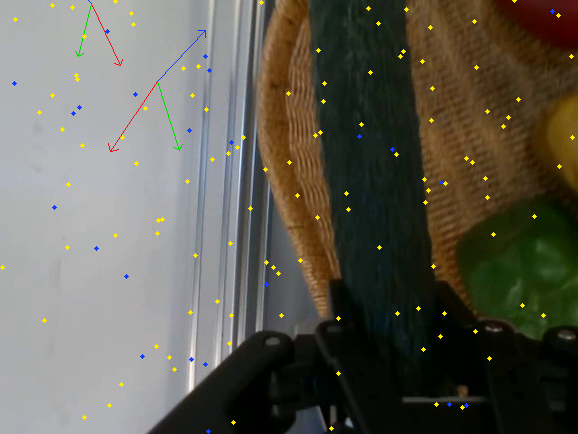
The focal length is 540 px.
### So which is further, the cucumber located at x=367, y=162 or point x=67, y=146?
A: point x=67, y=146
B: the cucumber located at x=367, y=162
A

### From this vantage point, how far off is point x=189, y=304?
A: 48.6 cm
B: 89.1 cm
A

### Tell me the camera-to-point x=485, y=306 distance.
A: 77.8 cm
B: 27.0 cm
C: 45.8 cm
B

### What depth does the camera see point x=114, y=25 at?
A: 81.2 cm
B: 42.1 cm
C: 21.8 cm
B

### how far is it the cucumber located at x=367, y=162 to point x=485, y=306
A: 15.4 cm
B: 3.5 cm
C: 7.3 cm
A

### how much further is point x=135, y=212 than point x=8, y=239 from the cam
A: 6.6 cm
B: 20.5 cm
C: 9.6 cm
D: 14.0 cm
A

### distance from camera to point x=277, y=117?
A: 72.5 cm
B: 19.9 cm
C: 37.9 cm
C

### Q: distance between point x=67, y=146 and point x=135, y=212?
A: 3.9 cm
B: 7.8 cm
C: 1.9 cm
B

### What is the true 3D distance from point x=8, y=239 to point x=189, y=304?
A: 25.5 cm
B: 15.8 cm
B

